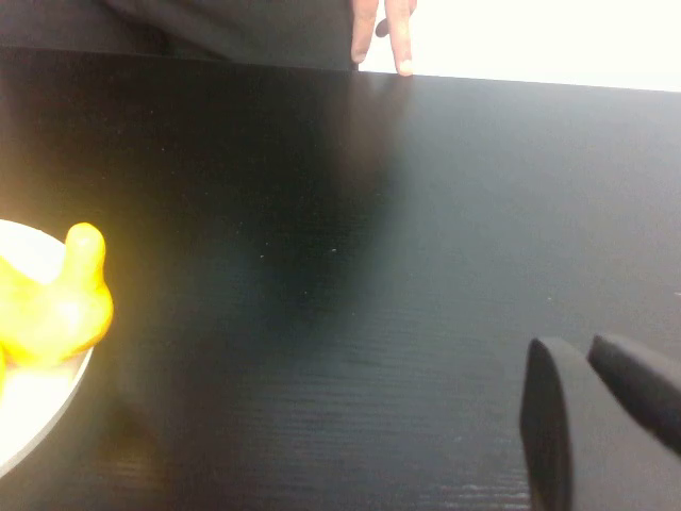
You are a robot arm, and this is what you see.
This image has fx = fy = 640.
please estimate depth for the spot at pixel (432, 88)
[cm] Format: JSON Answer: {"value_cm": 46.1}
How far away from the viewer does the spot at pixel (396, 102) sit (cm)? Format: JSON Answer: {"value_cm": 44.1}
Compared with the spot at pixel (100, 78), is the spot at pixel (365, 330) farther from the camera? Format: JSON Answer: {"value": false}
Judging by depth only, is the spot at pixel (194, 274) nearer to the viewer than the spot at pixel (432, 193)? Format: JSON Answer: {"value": true}
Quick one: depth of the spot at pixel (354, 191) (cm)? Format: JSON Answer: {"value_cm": 36.2}
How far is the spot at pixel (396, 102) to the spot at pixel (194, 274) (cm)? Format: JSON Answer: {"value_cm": 21.3}
